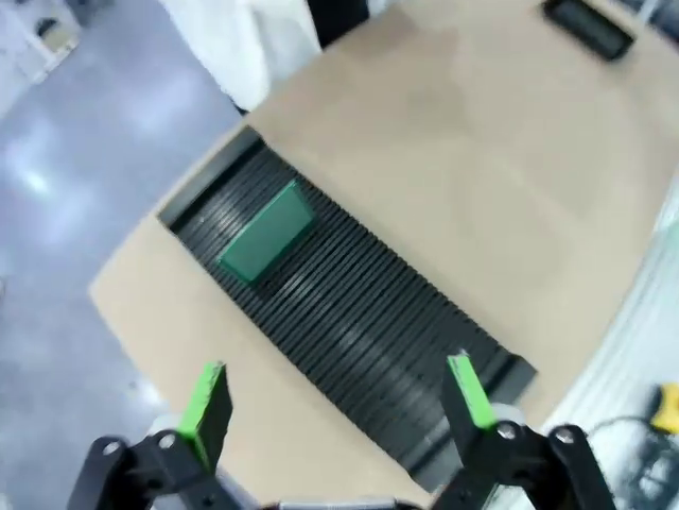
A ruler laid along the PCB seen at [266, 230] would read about 119 millimetres.
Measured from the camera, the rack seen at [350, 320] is 432 millimetres away.
